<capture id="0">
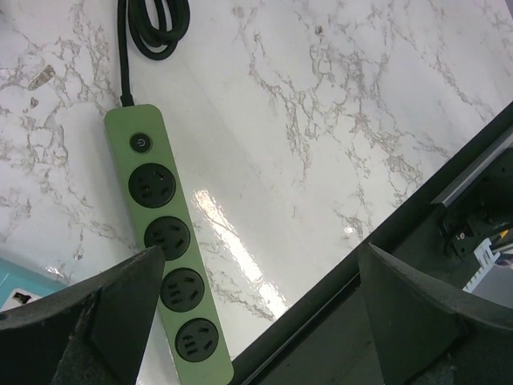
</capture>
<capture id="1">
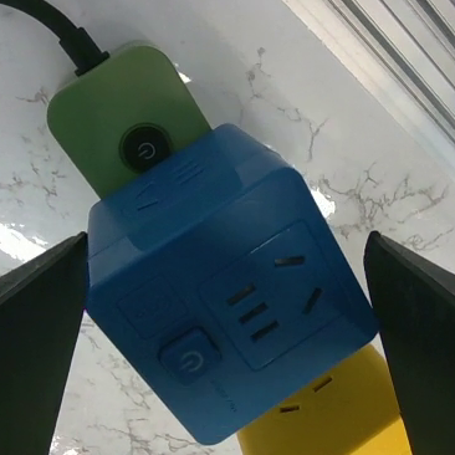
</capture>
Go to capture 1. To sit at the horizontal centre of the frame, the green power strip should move right.
